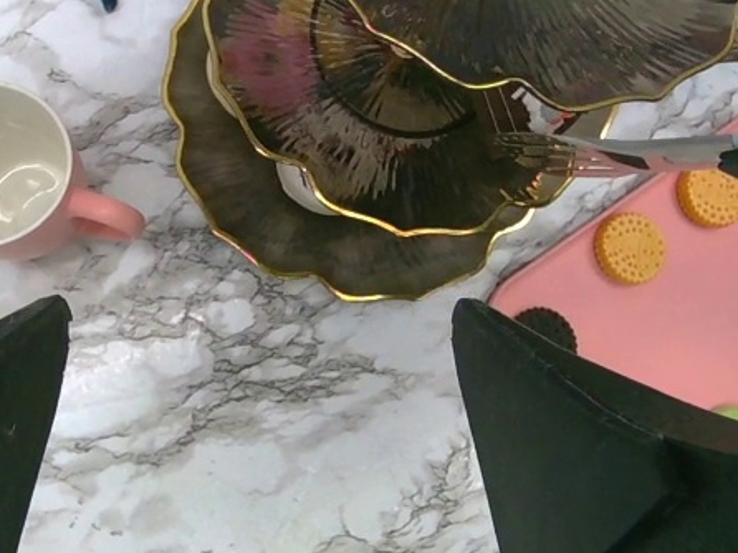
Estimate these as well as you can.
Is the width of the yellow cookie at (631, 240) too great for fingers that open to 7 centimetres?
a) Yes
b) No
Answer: b) No
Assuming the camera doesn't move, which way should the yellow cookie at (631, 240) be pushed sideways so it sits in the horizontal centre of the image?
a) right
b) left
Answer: b) left
